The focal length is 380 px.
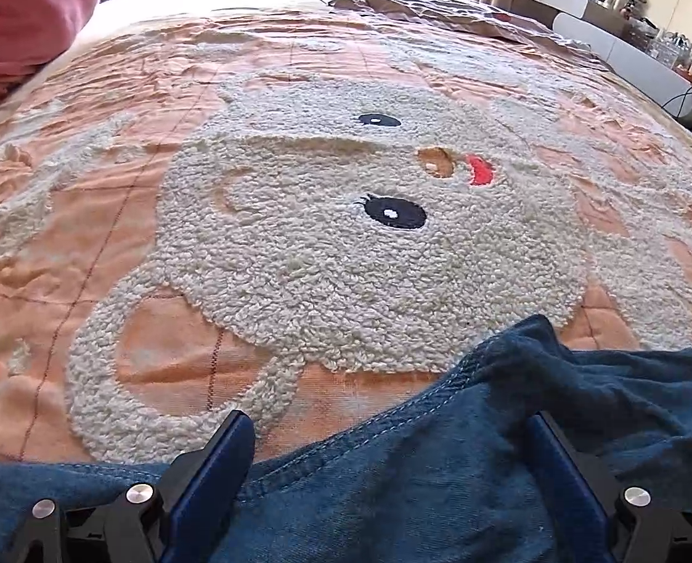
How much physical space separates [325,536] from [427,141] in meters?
0.241

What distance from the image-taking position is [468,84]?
353 millimetres

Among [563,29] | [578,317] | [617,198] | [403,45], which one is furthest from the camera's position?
[563,29]

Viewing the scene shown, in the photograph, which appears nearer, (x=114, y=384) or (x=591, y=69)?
(x=114, y=384)

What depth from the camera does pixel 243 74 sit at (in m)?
0.323

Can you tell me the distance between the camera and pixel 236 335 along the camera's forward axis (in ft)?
0.446

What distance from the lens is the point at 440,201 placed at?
7.77 inches

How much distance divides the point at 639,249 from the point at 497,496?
21.0 cm

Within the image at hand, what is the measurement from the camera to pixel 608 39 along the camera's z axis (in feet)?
4.090

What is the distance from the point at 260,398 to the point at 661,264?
25.9 cm

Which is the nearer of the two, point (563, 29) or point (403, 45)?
point (403, 45)

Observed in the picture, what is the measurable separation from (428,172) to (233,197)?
112mm

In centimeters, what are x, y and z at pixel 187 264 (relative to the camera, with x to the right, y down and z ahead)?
(-7.0, -0.8, 15.7)

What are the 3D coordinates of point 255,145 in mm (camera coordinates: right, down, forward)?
(-57, -84, 220)

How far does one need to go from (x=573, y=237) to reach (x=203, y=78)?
0.346 metres

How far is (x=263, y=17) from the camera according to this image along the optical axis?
0.519 metres

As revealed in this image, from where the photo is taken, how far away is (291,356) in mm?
132

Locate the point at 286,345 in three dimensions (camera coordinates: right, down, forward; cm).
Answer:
(-2.2, 2.3, 13.4)

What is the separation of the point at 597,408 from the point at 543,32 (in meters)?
1.175

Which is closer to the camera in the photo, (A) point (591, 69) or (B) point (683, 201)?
(B) point (683, 201)

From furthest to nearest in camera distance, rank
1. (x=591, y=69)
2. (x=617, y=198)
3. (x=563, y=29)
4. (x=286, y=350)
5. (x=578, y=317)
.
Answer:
(x=563, y=29) > (x=591, y=69) > (x=617, y=198) > (x=578, y=317) > (x=286, y=350)

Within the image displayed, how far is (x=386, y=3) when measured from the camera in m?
0.605

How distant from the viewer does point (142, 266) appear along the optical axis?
0.155 metres
